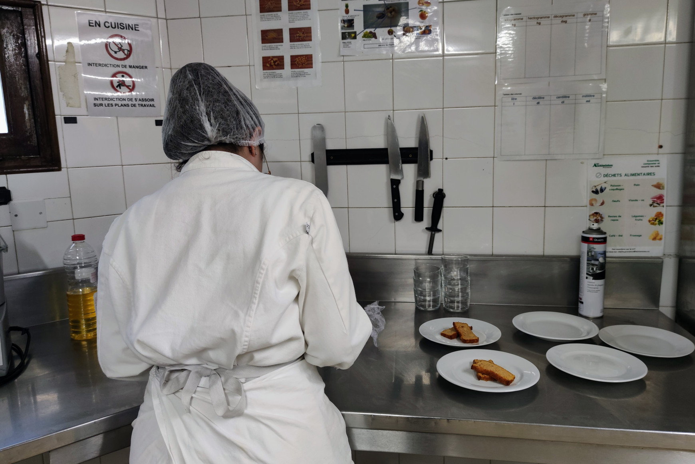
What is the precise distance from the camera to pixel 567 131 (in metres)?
1.46

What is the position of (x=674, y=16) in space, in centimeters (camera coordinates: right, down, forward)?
(97, -64, 136)

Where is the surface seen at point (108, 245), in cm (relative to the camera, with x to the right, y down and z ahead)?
(-44, 3, 85)

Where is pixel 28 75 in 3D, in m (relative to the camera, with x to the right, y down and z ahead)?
(-0.97, -0.48, 1.41)

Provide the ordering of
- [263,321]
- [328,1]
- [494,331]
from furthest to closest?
1. [328,1]
2. [494,331]
3. [263,321]

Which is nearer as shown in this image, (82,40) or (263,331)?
(263,331)

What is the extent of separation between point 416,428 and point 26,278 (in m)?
1.23

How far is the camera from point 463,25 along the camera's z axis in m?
1.47

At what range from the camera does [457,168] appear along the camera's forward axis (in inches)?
61.1

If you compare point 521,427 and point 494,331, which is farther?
point 494,331

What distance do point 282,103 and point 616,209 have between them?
116 cm

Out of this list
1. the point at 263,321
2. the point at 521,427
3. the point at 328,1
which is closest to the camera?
the point at 263,321

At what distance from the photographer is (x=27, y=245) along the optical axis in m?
1.44

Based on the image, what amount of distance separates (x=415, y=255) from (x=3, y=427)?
45.8 inches

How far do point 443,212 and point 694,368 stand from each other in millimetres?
798

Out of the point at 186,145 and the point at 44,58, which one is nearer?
the point at 186,145

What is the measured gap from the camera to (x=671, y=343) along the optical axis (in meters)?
1.21

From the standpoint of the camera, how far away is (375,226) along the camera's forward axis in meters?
1.63

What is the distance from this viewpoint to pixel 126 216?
848mm

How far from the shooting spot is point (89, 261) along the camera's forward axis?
1482mm

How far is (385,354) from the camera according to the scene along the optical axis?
124cm

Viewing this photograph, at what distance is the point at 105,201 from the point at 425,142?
1.09 meters

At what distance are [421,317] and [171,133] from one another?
36.9 inches
